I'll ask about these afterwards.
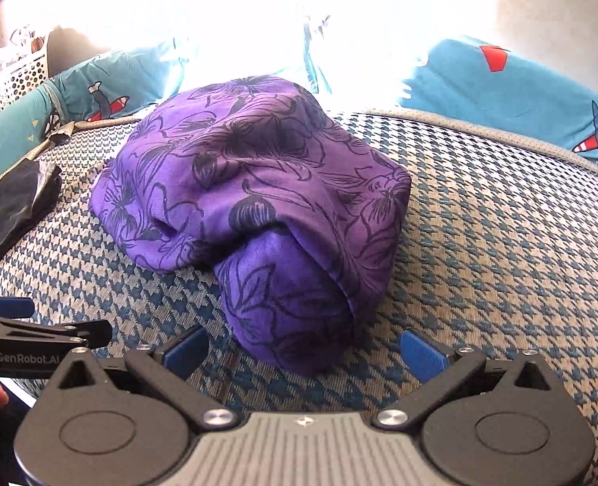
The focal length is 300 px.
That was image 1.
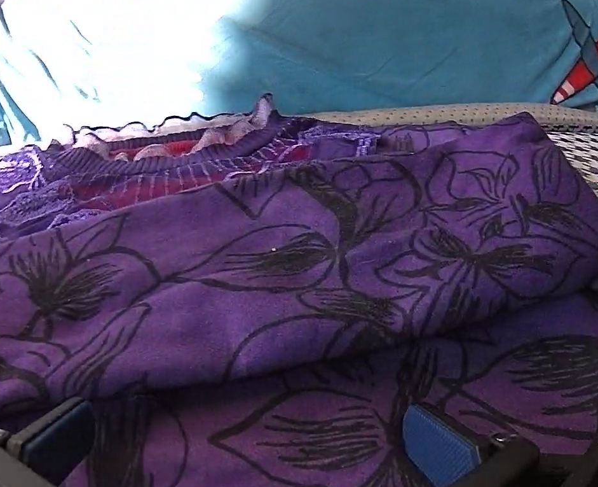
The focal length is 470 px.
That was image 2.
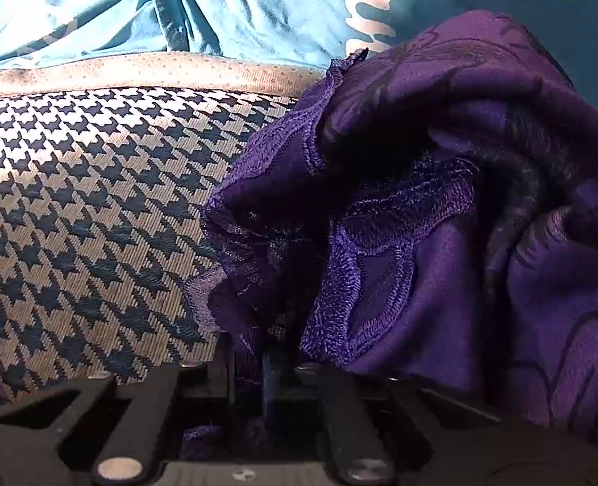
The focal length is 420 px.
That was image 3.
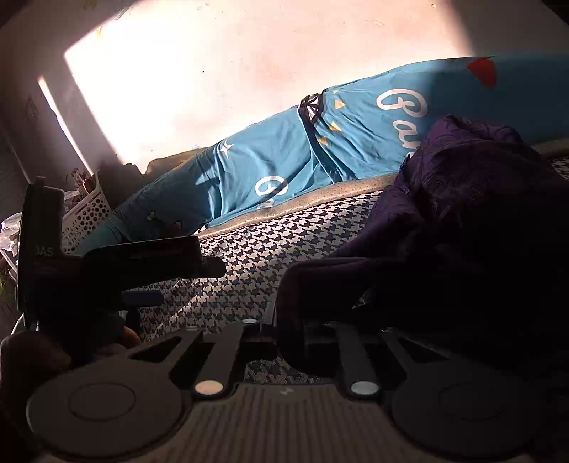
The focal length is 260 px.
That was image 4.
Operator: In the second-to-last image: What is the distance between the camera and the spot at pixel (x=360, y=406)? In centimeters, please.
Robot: Approximately 7.6cm.
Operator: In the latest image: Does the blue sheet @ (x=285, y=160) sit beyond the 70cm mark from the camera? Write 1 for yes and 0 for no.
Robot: 0
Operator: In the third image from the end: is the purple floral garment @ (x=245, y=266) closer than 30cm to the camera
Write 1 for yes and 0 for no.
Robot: 1
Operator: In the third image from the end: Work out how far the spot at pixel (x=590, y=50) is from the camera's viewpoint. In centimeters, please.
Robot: The depth is 46.4cm.
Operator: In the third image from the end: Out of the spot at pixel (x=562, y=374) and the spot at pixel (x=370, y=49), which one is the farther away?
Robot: The spot at pixel (x=370, y=49), I'd say.
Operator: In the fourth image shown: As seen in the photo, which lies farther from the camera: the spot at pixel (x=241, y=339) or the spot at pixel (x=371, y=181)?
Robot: That's the spot at pixel (x=371, y=181).
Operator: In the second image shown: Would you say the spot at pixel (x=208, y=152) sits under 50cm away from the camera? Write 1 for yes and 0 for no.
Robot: 1
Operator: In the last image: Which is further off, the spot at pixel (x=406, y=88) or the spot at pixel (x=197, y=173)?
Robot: The spot at pixel (x=197, y=173).
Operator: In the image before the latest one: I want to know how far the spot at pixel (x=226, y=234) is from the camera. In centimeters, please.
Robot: Looks like 13.8cm.
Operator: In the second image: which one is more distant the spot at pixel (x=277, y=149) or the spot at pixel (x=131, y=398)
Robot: The spot at pixel (x=277, y=149), it's more distant.
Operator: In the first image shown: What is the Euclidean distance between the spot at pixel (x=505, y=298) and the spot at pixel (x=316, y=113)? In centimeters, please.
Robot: roughly 26.3cm
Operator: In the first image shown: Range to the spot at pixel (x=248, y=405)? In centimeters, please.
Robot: The spot at pixel (x=248, y=405) sits about 16.8cm away.
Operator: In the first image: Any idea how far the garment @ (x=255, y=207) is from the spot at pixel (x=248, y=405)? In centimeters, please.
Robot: It comes to 12.4cm.
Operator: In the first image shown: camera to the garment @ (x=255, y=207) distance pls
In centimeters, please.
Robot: I'd estimate 15.0cm.
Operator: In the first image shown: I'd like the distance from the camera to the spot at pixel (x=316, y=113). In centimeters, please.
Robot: About 30.1cm.
